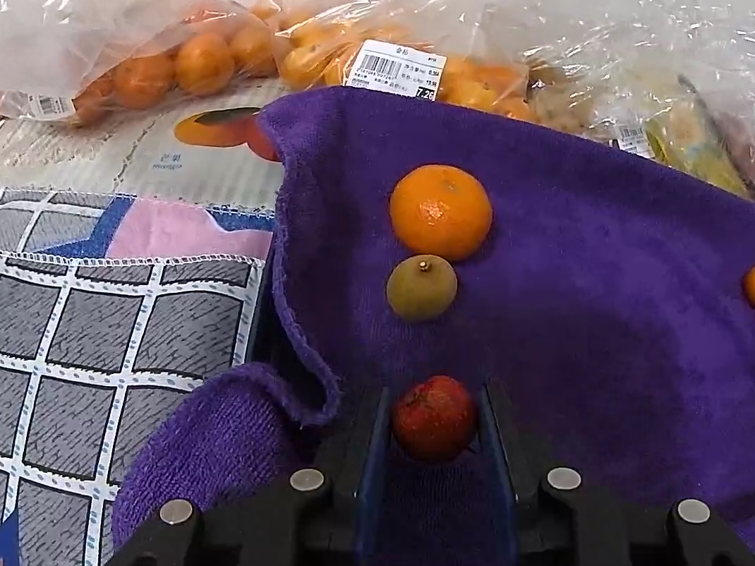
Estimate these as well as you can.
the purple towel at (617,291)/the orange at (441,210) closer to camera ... The orange
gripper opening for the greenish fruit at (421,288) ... 0.025 metres
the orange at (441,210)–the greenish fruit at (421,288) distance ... 0.034 metres
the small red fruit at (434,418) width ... 0.022 metres
